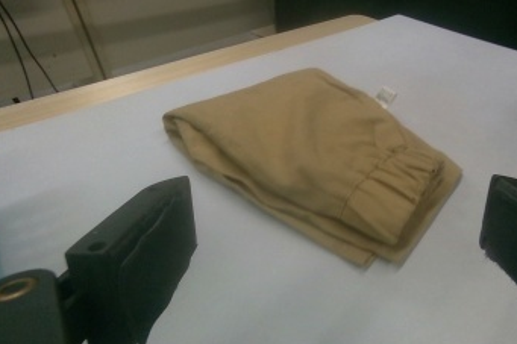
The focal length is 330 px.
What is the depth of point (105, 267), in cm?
5.8
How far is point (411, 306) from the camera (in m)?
0.192
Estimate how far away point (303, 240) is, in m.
0.225
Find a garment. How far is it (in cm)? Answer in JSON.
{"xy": [316, 156], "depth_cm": 24.2}
